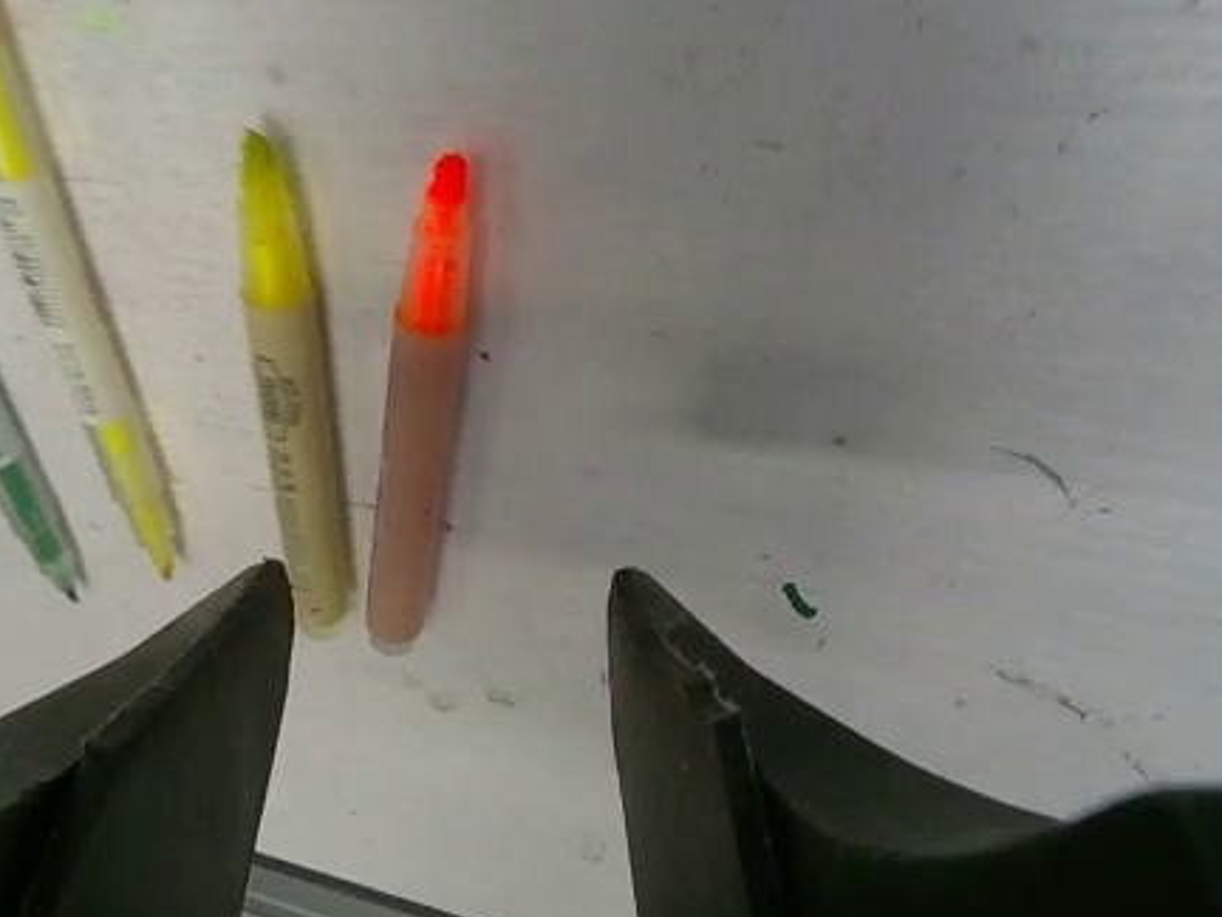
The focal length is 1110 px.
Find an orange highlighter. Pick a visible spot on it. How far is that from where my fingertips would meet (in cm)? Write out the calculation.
Where the fingertips would meet: pixel (445, 593), depth: about 14.9 cm
Orange highlighter: pixel (425, 380), depth: about 16.7 cm
Forward = object depth - fingertip depth = 16.7 - 14.9 = 1.8 cm
Right of the fingertips: about -0.4 cm
Down from the fingertips: about -3.0 cm
Total distance = sqrt(forward^2 + right^2 + down^2) = sqrt(1.8^2 + (-0.4)^2 + (-3.0)^2) = 3.5 cm
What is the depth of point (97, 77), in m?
0.161
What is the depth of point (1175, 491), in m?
0.143
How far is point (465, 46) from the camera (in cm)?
13.8
